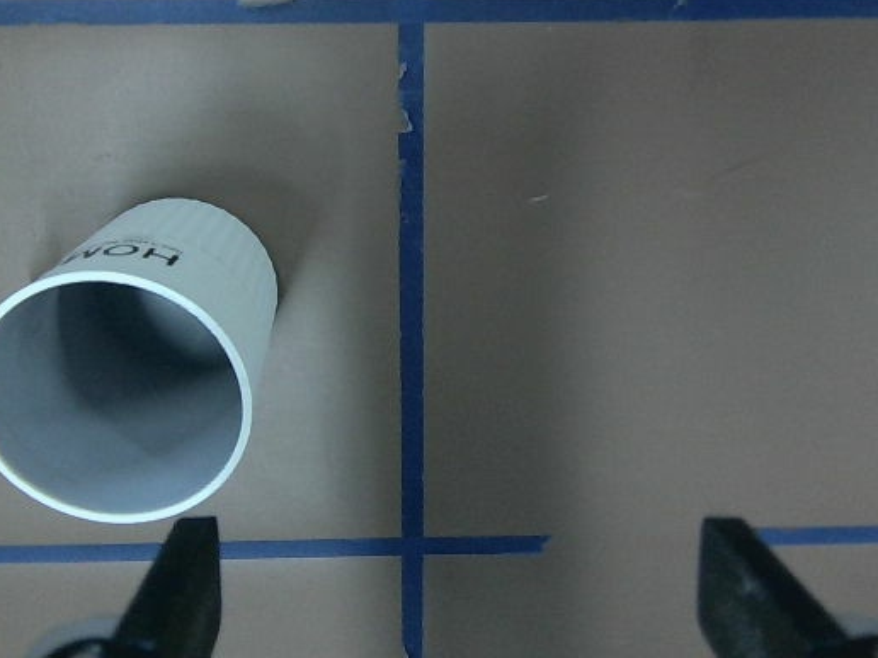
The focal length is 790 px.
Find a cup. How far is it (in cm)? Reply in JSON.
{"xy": [102, 386], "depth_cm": 29.9}
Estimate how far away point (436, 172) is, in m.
0.31
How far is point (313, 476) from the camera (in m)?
0.35
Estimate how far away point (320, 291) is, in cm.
32.5
